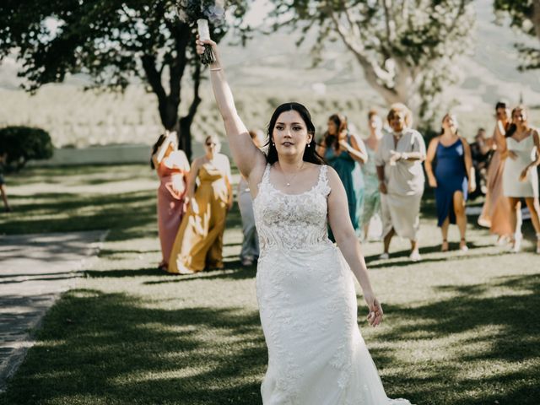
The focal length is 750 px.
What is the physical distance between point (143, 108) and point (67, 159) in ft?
20.7

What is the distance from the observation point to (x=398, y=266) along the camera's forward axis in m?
10.5

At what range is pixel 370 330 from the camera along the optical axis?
7.30 meters

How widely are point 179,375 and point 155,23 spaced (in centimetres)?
1158

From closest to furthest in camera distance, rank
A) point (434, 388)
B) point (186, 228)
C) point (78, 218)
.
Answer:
point (434, 388), point (186, 228), point (78, 218)

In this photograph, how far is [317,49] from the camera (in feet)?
97.1

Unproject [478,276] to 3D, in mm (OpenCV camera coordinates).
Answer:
(2692, 952, 9617)

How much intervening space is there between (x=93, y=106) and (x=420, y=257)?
3634 centimetres

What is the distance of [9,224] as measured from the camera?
1745 centimetres

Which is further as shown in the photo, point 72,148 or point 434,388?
point 72,148

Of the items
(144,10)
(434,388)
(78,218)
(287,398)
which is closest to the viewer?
(287,398)

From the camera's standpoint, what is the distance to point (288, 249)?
13.8 feet

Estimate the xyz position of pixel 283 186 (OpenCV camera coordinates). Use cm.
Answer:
(8, -9, 420)

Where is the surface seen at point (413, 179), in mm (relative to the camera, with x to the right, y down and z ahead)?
(2100, -341, 10953)

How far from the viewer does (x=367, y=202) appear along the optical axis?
13.2 meters

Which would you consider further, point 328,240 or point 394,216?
point 394,216

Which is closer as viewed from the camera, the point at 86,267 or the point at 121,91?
the point at 86,267

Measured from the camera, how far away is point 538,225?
11.1 meters

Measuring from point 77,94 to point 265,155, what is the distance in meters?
43.9

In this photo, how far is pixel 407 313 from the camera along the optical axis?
7.86 meters

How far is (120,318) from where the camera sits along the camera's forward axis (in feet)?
26.5

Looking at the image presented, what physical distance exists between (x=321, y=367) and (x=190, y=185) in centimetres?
704

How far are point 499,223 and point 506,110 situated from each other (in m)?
1.89
